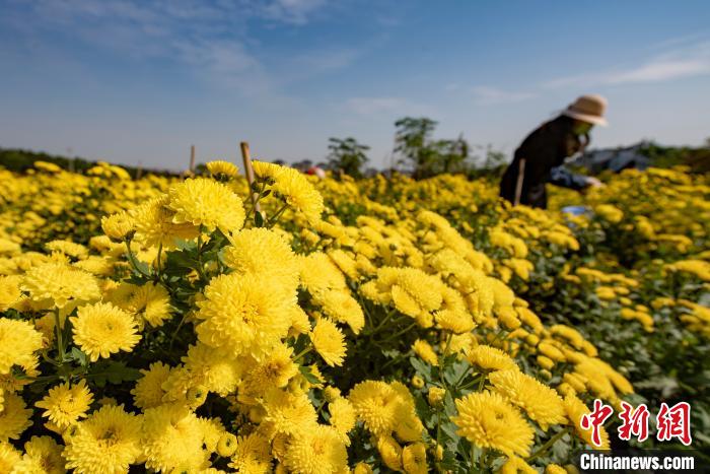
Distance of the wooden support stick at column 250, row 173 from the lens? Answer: 107 centimetres
